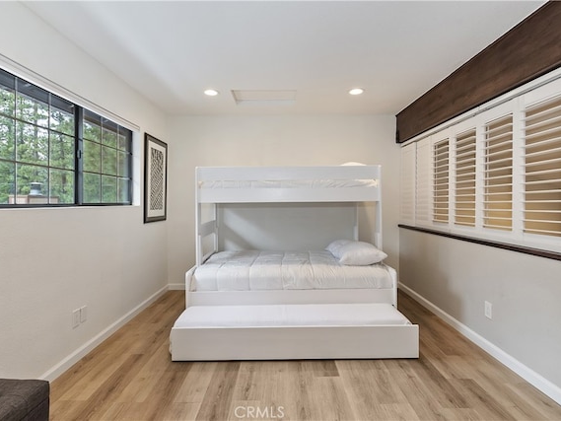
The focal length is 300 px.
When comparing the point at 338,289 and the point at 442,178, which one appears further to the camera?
the point at 442,178

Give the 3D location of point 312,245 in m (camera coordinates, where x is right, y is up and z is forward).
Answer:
(0.42, -0.46, 3.97)

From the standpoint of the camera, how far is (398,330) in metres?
2.17

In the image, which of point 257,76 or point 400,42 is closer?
point 400,42

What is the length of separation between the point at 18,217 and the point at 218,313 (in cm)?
141

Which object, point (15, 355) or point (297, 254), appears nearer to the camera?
point (15, 355)

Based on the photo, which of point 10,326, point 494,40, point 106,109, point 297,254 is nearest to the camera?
point 10,326

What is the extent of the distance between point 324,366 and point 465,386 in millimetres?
879

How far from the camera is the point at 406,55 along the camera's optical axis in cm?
234

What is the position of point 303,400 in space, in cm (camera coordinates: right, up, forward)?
(13, -111, 175)

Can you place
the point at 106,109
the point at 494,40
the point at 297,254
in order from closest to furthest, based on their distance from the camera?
the point at 494,40, the point at 106,109, the point at 297,254

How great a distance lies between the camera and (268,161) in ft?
13.0

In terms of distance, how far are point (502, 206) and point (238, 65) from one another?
7.75 ft

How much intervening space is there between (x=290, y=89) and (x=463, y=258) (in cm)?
227

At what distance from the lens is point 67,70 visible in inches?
83.1

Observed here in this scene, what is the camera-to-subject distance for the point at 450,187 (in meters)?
2.85

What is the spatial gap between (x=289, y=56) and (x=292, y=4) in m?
0.61

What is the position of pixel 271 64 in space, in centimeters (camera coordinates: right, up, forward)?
(-7, 121, 247)

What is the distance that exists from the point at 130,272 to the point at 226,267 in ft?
3.48

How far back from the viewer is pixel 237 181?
2852mm

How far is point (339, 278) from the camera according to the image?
2.58 meters

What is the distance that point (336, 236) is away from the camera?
13.0 ft

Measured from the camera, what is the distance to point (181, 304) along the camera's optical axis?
3.44m
